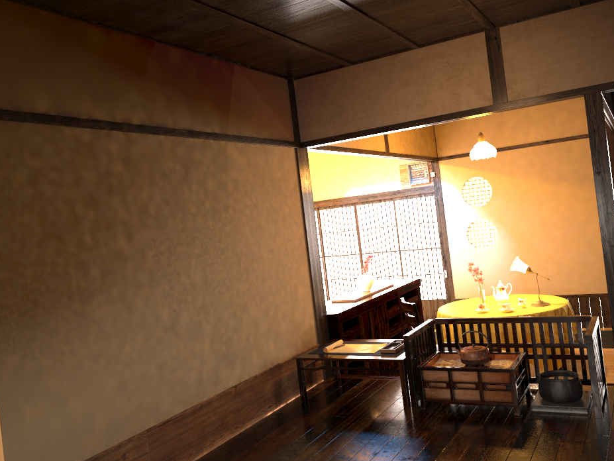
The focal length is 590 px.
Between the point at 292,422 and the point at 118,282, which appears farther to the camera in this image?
the point at 292,422

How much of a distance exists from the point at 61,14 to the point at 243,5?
957 millimetres

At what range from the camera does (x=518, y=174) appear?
7.89 m

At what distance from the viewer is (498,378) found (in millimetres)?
3747

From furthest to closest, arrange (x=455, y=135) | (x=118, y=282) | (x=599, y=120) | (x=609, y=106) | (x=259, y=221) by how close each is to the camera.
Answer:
1. (x=455, y=135)
2. (x=609, y=106)
3. (x=259, y=221)
4. (x=599, y=120)
5. (x=118, y=282)

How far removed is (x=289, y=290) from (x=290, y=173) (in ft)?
3.21

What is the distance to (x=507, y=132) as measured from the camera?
792 cm

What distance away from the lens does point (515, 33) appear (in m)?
4.13

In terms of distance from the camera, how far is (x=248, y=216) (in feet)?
14.3

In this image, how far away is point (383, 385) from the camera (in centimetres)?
468

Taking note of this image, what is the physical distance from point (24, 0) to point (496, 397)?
138 inches

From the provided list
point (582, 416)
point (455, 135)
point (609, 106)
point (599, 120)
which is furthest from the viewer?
point (455, 135)

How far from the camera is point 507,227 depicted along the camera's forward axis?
8017 millimetres

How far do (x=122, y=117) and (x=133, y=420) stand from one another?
5.58ft

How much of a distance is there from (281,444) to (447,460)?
1066 mm

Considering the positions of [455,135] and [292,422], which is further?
[455,135]

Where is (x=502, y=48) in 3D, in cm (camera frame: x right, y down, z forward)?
(141, -131, 418)

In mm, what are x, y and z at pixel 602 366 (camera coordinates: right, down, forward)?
(1977, 910, 3925)

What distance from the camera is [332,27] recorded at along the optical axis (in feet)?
12.5

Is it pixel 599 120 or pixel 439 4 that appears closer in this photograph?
pixel 439 4

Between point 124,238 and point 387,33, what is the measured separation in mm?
2227

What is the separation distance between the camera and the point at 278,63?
451 cm

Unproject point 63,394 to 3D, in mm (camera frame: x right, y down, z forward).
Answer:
(-1187, 798, 2898)
